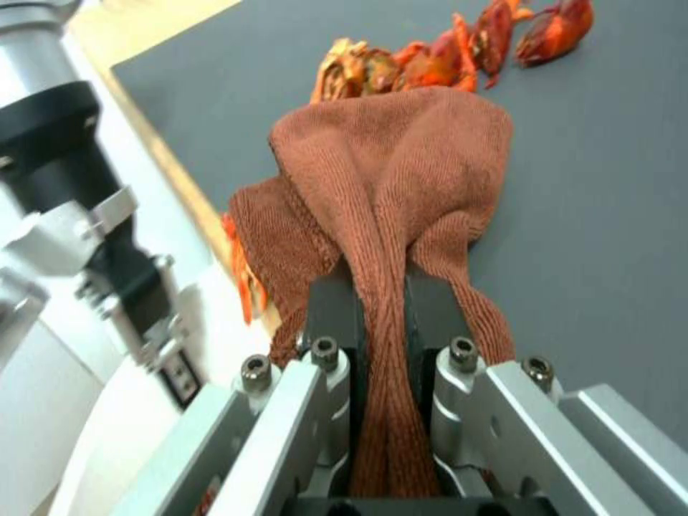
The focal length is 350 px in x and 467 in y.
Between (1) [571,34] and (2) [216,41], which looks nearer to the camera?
(1) [571,34]

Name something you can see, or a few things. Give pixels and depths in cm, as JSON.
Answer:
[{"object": "rust-red towel", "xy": [387, 178], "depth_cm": 13.8}]

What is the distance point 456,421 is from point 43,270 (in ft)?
0.76

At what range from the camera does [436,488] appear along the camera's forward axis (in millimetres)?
96

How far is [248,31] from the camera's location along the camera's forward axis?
37.9cm

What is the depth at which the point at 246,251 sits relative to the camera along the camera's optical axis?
0.506ft

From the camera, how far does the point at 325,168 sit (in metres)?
0.14

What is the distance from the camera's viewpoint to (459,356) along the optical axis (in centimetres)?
8.6

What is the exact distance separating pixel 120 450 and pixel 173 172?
0.473ft

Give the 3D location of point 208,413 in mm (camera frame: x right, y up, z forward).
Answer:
(-29, -24, 74)

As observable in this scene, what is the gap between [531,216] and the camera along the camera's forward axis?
0.17 metres

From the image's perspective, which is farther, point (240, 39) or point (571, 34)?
point (240, 39)

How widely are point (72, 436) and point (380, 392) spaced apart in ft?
3.78

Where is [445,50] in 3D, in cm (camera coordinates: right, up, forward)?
(6.8, 10.6, 23.7)

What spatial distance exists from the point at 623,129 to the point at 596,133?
0.045 ft

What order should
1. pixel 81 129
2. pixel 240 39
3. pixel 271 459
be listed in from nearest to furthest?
1. pixel 271 459
2. pixel 81 129
3. pixel 240 39

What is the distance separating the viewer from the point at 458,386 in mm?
83

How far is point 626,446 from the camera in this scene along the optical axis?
0.210 ft
